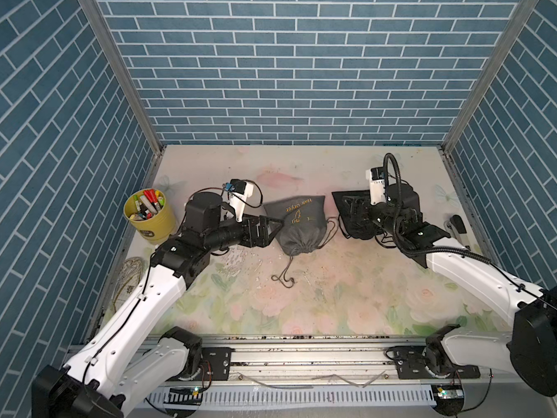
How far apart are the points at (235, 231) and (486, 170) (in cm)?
89.2
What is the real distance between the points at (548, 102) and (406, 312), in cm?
66.9
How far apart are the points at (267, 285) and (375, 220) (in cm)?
37.6
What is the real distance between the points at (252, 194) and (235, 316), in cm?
37.3
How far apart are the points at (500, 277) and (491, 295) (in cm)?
3.5
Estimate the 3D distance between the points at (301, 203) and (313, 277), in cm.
23.4
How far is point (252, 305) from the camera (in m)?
0.850
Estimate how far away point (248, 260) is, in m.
0.935
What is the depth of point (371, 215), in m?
0.755
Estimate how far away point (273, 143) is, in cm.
125.8
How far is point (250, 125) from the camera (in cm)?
119.4
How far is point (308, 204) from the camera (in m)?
0.990
